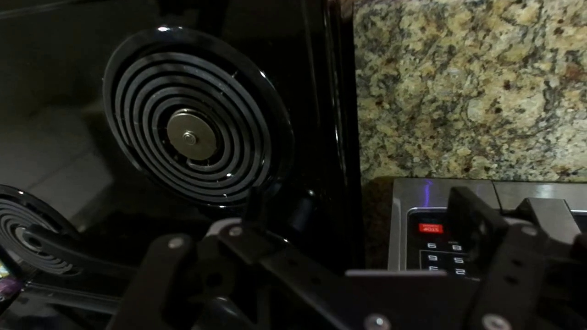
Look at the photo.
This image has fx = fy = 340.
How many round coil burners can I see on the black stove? There are two coil burners in view.
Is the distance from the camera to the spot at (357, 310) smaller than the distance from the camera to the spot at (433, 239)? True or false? true
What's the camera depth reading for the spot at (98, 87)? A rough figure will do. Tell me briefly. 38 centimetres or so.
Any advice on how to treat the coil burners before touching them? Check they're off and cool first.
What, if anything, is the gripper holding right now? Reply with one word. Nothing
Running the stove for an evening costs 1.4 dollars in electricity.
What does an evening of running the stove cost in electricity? It costs 1.4 dollars.
